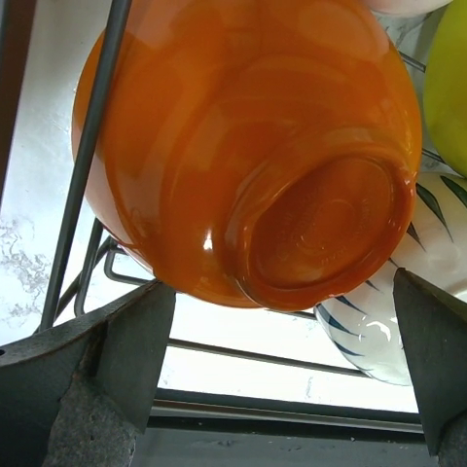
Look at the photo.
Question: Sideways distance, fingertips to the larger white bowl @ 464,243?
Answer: Right by 7.0 centimeters.

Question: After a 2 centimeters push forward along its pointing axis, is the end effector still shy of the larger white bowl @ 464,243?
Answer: No.

